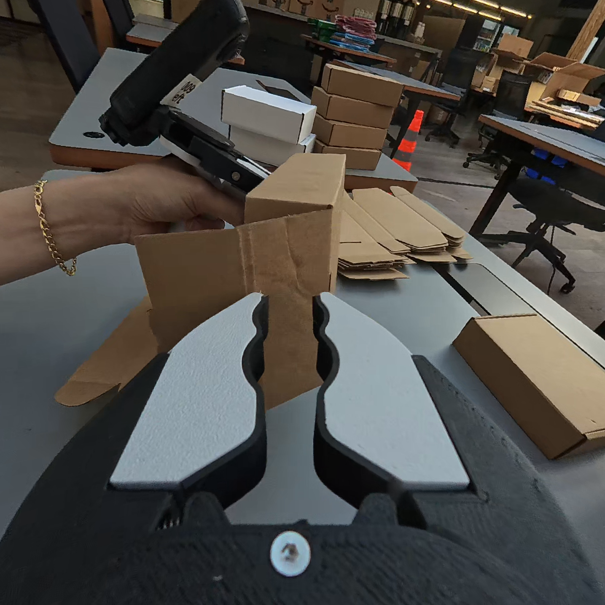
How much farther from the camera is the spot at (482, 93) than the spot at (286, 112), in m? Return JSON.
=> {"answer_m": 4.021}
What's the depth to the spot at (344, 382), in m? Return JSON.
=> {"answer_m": 0.085}
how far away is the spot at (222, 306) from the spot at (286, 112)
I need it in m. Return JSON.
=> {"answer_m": 0.577}
